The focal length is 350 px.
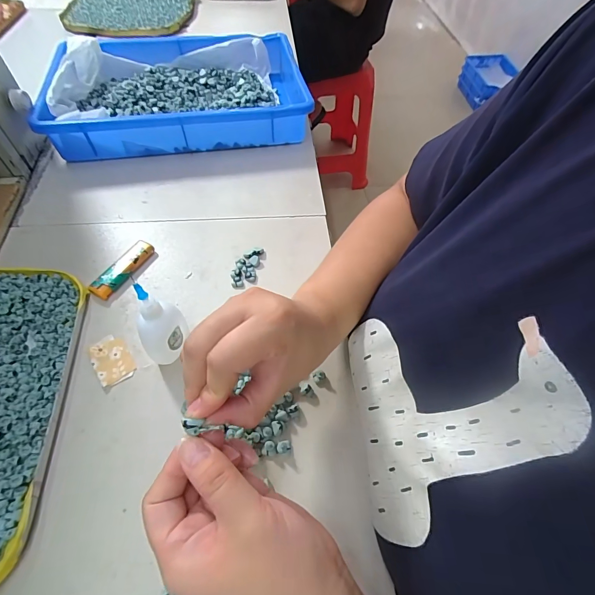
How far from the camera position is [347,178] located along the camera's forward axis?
1.61 metres

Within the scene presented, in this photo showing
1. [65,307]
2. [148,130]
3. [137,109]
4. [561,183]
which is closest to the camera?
[561,183]

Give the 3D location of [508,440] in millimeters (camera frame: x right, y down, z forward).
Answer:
(108, 73, 176)

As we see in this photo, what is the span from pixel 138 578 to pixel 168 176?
0.44 meters

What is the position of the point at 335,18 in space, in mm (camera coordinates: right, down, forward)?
(144, -1058, 1308)

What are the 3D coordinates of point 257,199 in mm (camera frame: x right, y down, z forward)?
(-52, -129, 455)

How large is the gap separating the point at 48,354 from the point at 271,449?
0.726ft

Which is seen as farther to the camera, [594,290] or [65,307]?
[65,307]

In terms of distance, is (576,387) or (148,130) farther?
(148,130)

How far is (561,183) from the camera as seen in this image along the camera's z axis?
0.564 feet

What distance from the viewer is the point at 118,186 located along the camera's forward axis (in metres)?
0.46

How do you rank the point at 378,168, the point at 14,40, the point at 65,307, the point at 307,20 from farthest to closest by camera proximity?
the point at 378,168, the point at 307,20, the point at 14,40, the point at 65,307

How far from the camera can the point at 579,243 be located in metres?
0.16

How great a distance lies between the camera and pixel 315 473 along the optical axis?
279 mm

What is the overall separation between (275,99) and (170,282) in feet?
1.22

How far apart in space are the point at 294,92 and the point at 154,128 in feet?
0.86

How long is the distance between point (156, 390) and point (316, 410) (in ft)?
0.48

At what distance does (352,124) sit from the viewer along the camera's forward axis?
181.0 centimetres

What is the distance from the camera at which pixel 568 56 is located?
184 millimetres

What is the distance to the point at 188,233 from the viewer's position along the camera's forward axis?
0.42m

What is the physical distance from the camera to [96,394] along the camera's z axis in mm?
305

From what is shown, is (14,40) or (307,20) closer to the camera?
(14,40)

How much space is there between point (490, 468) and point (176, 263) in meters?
0.34
